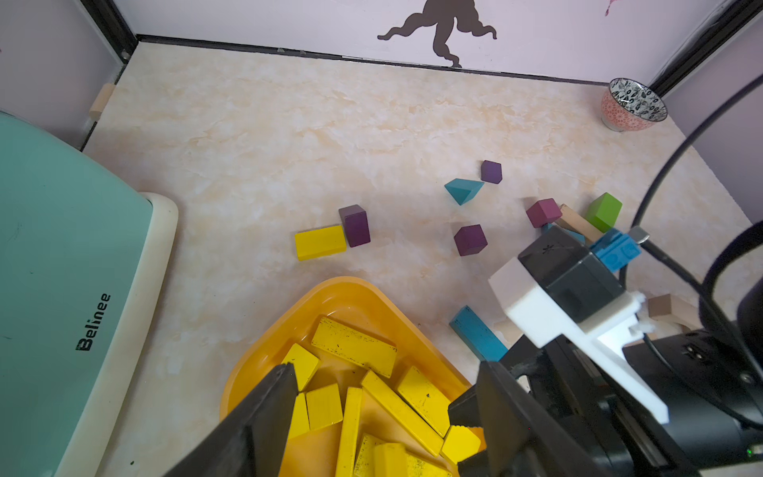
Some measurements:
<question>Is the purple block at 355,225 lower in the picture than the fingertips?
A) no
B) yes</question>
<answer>A) no</answer>
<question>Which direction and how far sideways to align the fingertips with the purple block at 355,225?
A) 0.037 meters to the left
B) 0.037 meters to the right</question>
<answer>A) 0.037 meters to the left</answer>
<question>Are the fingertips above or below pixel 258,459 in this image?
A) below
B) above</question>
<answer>B) above</answer>
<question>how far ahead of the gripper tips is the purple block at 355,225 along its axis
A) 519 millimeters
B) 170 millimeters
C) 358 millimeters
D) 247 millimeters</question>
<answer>D) 247 millimeters</answer>
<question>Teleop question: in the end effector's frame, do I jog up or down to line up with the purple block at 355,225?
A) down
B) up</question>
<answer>A) down</answer>
